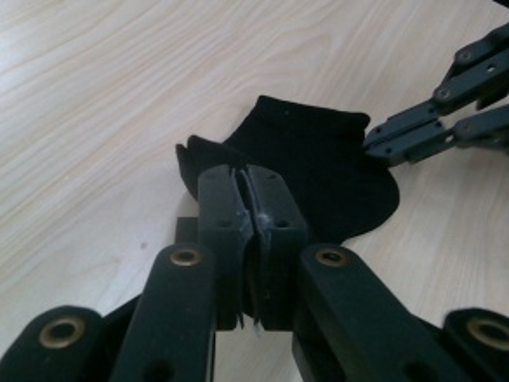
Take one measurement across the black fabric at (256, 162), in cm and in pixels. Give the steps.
Actual size ≈ 13.2 cm
Edge pixels: (177, 148), (396, 187)
Size in pixels = √((396 - 177)² + (187 - 148)²) = 222 px
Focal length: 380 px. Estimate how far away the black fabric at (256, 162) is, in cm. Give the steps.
Depth = focal length × actual size / size in pixels = 380 × 13.2 / 222 = 22.6 cm
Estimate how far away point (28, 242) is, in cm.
17.8
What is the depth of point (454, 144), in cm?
19.5
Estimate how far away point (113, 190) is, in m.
0.199
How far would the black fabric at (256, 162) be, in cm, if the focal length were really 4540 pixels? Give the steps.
Depth = focal length × actual size / size in pixels = 4540 × 13.2 / 222 = 269.9 cm
